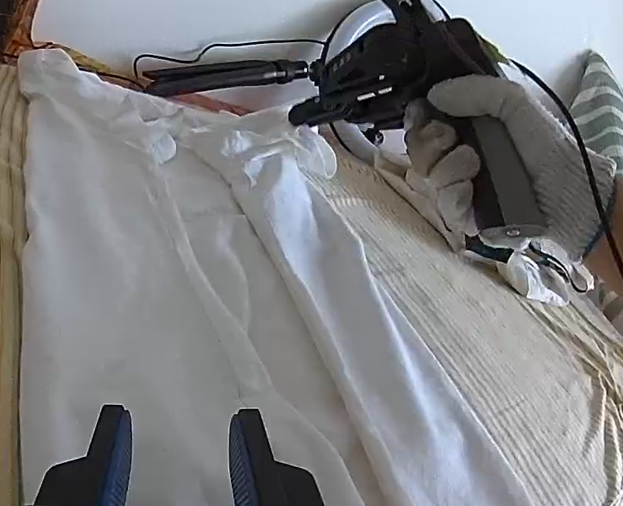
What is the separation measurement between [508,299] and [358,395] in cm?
31.3

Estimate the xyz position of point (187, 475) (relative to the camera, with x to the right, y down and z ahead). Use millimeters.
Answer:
(-38, 72, 153)

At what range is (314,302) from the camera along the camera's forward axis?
28.7cm

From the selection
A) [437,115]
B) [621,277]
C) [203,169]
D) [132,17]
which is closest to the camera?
[621,277]

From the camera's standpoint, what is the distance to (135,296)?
8.47 inches

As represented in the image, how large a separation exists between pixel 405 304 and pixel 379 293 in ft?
0.098

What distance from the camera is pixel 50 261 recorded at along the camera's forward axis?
0.661ft

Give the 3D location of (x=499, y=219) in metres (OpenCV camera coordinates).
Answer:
(0.109, -0.020, 0.284)

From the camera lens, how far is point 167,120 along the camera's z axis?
0.428 metres

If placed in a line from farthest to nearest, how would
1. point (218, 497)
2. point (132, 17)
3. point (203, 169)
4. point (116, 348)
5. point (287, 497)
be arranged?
point (132, 17) → point (203, 169) → point (116, 348) → point (218, 497) → point (287, 497)

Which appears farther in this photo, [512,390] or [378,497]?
[512,390]

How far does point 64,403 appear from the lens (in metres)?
0.149

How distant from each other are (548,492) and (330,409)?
0.509 feet

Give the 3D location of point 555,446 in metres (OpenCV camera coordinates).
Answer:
(0.170, 0.121, 0.302)

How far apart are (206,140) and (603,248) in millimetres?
297

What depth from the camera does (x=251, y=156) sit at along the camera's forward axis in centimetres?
39.7

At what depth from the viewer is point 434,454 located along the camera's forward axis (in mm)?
224

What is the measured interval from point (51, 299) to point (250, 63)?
1.594 feet

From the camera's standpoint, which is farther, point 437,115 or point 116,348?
point 437,115

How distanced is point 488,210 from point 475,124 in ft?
0.168

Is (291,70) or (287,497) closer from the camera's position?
(287,497)

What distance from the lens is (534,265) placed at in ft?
1.917

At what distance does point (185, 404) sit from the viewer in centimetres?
17.9
